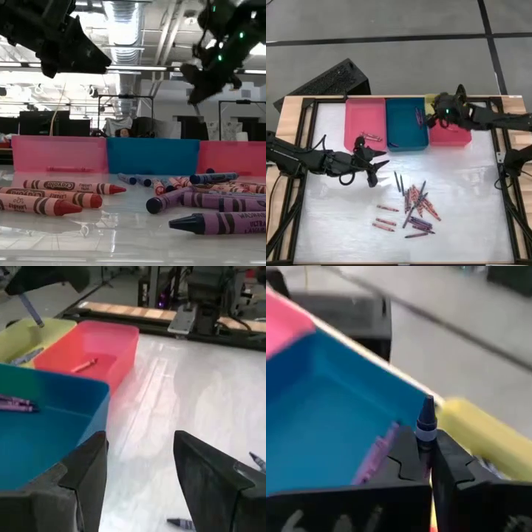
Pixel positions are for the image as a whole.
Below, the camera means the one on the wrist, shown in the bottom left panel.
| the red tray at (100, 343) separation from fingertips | 41.7 cm. |
